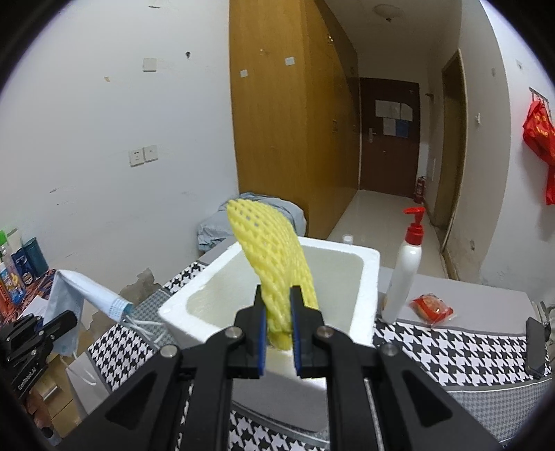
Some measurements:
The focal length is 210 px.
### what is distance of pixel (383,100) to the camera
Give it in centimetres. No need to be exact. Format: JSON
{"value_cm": 269}

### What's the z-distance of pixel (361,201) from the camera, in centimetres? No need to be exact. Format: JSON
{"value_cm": 307}

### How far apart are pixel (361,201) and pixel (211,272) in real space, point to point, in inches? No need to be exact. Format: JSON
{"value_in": 126}

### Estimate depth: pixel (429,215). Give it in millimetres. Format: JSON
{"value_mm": 2415}

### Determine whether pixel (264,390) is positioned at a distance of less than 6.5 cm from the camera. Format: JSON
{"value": false}

